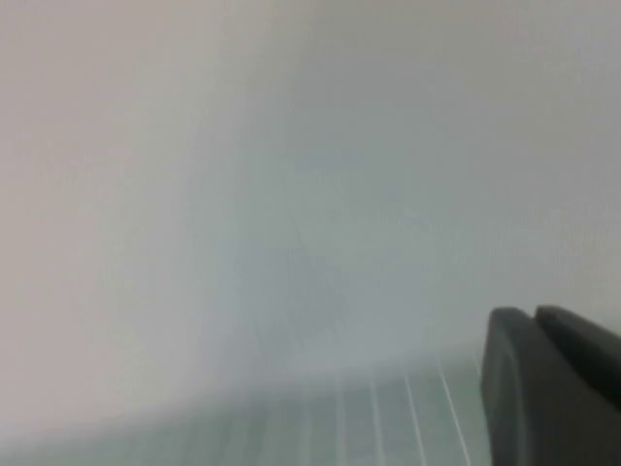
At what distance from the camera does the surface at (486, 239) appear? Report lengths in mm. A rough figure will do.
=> 648 mm
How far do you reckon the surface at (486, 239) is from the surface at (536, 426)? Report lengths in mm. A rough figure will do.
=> 604 mm
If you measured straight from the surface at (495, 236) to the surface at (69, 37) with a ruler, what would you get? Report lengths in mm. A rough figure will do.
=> 470 mm
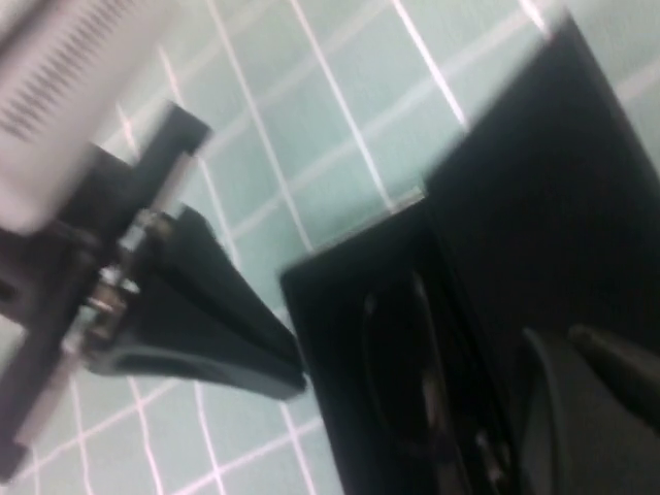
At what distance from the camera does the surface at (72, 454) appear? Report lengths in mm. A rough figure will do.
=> 351 mm
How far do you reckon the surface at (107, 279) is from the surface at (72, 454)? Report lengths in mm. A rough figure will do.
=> 191 mm
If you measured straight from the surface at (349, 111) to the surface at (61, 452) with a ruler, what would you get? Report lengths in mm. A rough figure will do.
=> 247 mm
